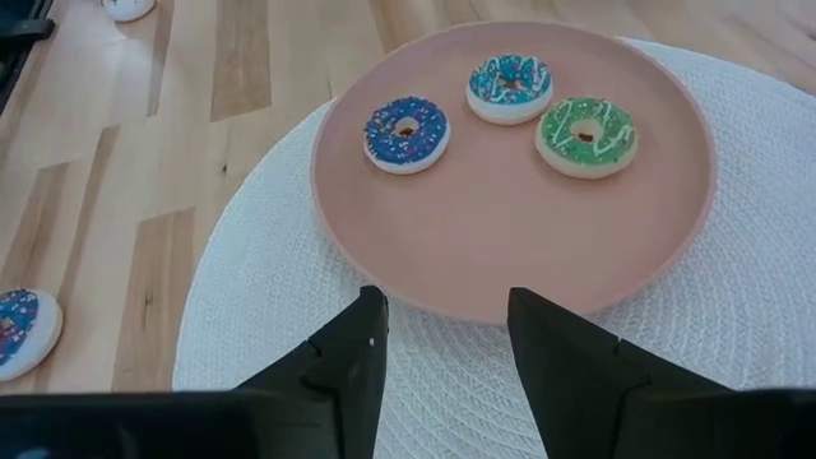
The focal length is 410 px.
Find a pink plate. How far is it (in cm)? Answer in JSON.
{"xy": [477, 227], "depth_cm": 20.9}
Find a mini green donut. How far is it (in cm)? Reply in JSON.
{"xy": [584, 133], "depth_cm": 21.4}
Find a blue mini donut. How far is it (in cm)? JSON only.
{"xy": [514, 69], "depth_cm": 23.9}
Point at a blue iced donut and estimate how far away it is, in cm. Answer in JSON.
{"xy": [406, 129], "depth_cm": 23.3}
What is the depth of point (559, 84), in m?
0.244
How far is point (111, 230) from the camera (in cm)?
25.4
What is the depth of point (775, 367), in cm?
16.3
